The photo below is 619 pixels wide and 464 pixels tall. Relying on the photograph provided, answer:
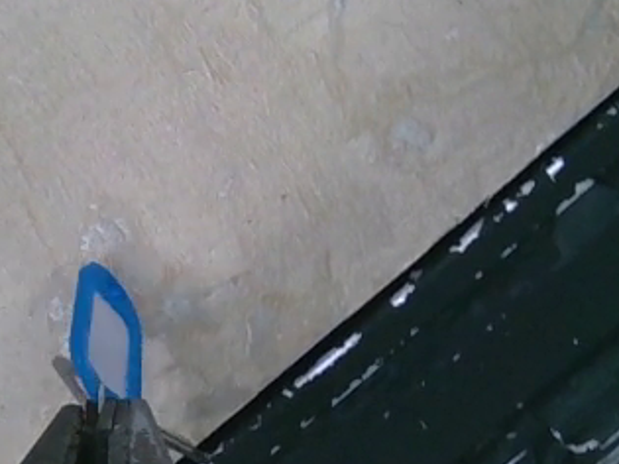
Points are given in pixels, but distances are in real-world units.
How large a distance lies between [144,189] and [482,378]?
0.093 metres

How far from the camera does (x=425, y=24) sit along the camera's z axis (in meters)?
0.213

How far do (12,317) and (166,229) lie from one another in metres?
0.043

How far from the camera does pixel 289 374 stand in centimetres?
20.7

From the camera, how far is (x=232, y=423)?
206mm

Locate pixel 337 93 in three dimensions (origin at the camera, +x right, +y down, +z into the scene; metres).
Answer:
(0.006, -0.033, 0.210)

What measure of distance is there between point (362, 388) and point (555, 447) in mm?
48

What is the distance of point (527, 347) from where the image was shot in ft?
0.701

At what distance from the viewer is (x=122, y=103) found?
0.201 m

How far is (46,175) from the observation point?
0.650 ft

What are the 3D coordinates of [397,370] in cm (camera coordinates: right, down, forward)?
(2.0, 3.3, 20.9)

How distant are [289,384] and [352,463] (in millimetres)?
24

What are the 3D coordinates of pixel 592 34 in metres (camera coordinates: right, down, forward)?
(0.066, -0.047, 0.220)

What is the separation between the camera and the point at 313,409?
206mm

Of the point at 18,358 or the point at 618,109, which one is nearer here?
the point at 18,358

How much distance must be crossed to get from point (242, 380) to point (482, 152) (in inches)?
3.13

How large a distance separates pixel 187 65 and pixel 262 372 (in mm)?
76

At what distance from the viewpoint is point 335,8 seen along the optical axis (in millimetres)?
210

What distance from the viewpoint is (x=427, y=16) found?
213 mm
